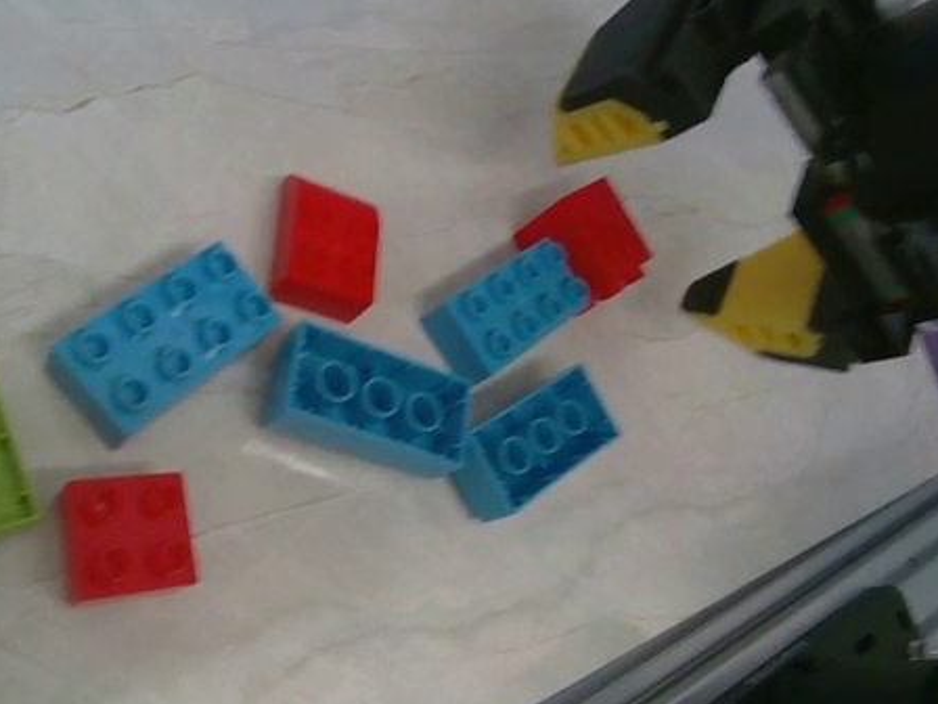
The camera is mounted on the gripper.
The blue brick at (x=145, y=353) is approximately 3 cm in width.
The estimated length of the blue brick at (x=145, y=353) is 6 cm.
